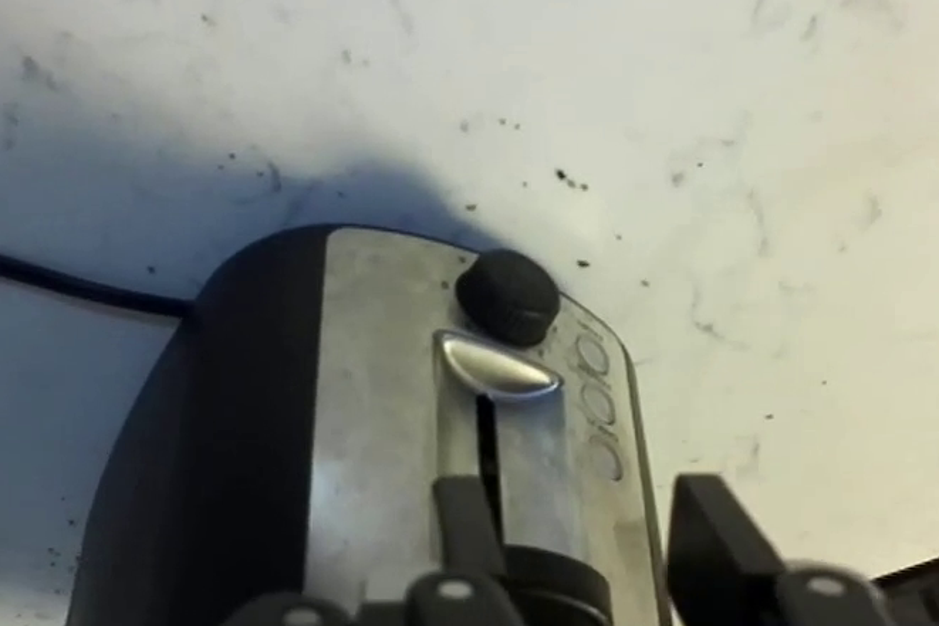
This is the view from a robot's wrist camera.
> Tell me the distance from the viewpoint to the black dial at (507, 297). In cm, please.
27.8 cm
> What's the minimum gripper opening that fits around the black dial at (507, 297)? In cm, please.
2.8 cm
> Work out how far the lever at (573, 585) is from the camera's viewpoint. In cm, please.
22.0 cm
